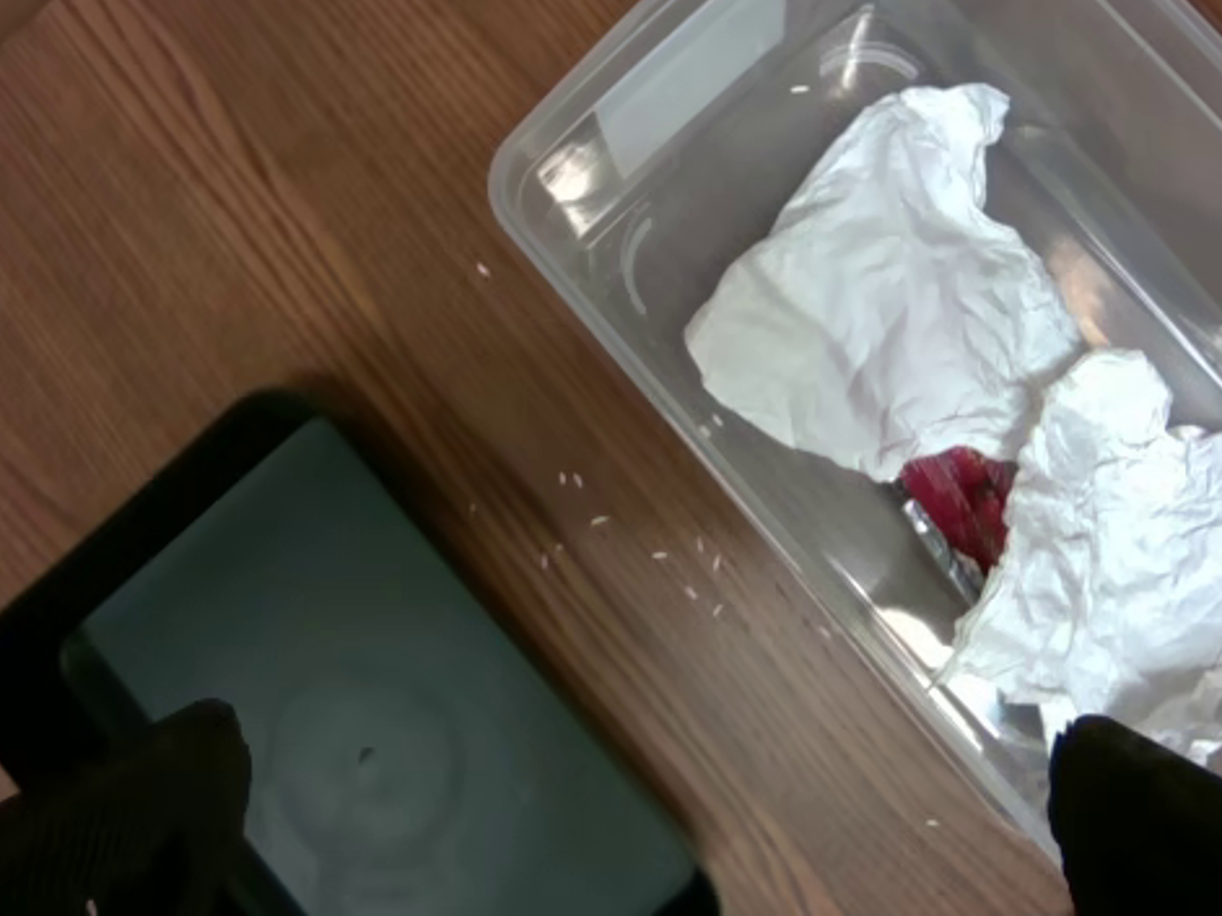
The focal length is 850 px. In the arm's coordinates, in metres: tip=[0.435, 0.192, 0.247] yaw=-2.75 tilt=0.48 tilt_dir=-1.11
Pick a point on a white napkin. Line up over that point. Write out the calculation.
White napkin: pixel (886, 341)
Where the gripper would land: (675, 550)
Error right in the image ≈ 0.077 m
Error up in the image ≈ 0.081 m
Image right, in the arm's axes = (cos(yaw), sin(yaw)) = (cos(-2.75), sin(-2.75)) = (-0.924, -0.382)
Image up, in the arm's axes = (-sin(yaw), cos(yaw)) = (0.382, -0.924)
Move = error right × image right + error up × image up = 0.077 × (-0.924, -0.382) + 0.081 × (0.382, -0.924) = (-0.040, -0.104) m
Target = tip + move = (0.435, 0.192) + (-0.040, -0.104) = (0.395, 0.088) m
Distance to move = √((-0.040)² + (-0.104)²) = 0.111 m
Lined up before the move (within 0.02 m)? 0.111 ≥ 0.02, so no
